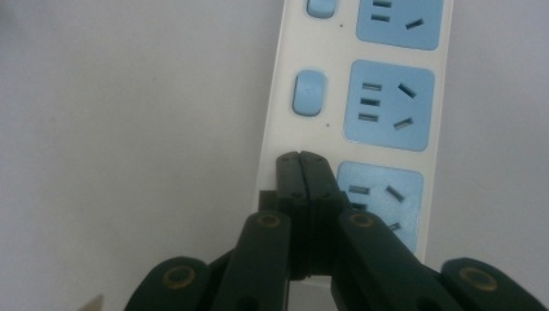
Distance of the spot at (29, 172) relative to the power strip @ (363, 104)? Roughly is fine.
17 cm
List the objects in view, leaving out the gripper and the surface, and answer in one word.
Extension-lead
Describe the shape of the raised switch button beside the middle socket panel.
Rounded rectangle
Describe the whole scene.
A white power strip with light blue socket panels and light blue switches lies on a plain pale grey surface. A black gripper reaches in from the bottom of the view, with its closed fingers over the strip and covering part of it.
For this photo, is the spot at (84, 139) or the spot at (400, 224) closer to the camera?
the spot at (400, 224)
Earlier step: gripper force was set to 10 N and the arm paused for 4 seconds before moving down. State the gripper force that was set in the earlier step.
10 N
